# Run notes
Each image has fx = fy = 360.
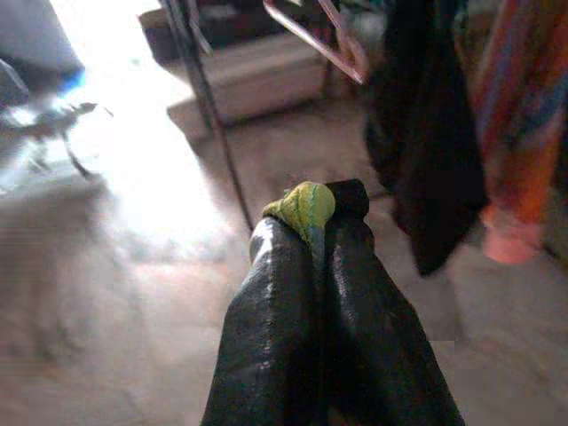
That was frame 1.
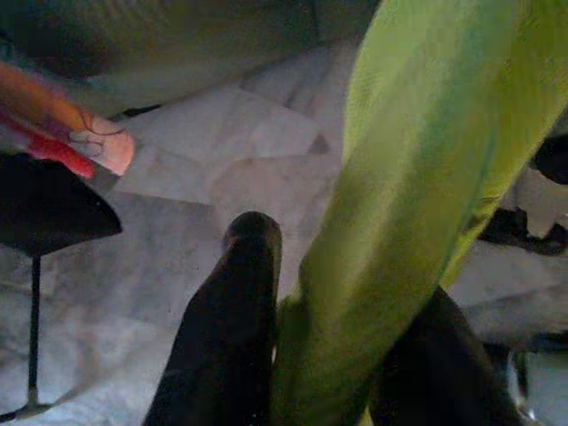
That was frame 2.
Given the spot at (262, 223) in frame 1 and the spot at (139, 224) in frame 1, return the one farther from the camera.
the spot at (139, 224) in frame 1
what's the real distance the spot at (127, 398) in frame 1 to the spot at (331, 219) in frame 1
888 mm
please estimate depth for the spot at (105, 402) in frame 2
787 mm
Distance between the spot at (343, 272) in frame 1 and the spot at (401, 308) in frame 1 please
12 mm
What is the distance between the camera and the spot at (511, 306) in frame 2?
610 mm
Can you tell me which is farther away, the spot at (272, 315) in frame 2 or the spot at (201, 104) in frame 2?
the spot at (201, 104) in frame 2
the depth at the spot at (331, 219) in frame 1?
86 mm
